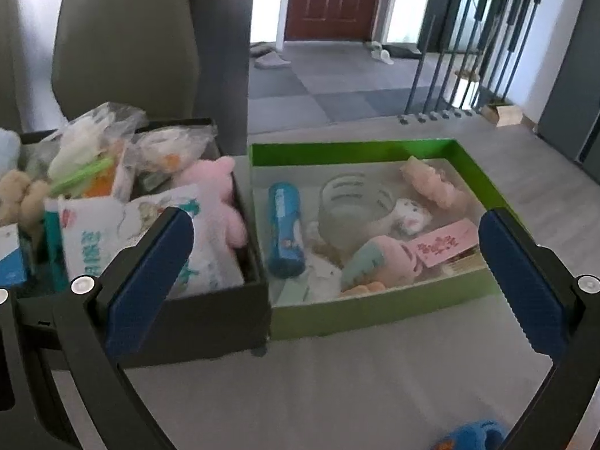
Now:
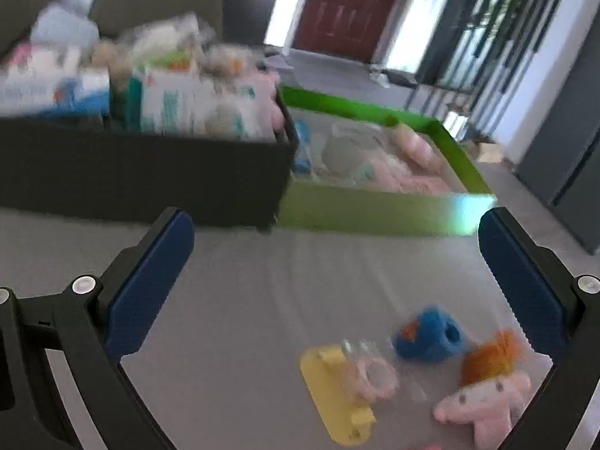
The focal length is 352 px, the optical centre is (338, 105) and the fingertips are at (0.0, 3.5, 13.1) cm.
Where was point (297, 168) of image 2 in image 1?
[285, 266]
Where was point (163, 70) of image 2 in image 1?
[82, 195]
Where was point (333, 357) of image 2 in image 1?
out of view
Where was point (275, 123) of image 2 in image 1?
[234, 240]
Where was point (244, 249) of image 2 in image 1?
[239, 382]
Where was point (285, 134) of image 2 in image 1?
[251, 253]
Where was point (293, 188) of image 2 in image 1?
[279, 314]
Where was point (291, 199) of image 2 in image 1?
[282, 321]
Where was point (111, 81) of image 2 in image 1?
[22, 235]
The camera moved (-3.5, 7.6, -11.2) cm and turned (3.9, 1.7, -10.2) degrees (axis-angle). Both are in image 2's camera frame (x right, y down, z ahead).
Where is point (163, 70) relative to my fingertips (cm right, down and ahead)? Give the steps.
Same point in image 1: (82, 195)
Lens distortion: too large to triangulate
Depth ≈ 29.4 cm
Right of the camera ≈ -16.0 cm
Down from the camera ≈ -3.3 cm
From the fingertips = (right, down, depth) - fingertips = (-16.0, -3.3, 29.4) - (0.0, 3.5, 13.1) = (-16.0, -6.8, 16.3) cm
If I closed now, would that point be between the fingertips? no
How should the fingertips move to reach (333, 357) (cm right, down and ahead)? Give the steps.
Same point in image 1: out of view, so can't triangulate
Depth ≈ 22.5 cm
Right of the camera ≈ -0.4 cm
Down from the camera ≈ 19.9 cm
From the fingertips = (right, down, depth) - fingertips = (-0.4, 19.9, 22.5) - (0.0, 3.5, 13.1) = (-0.4, 16.4, 9.4) cm
If I closed now, would that point be between the fingertips? no
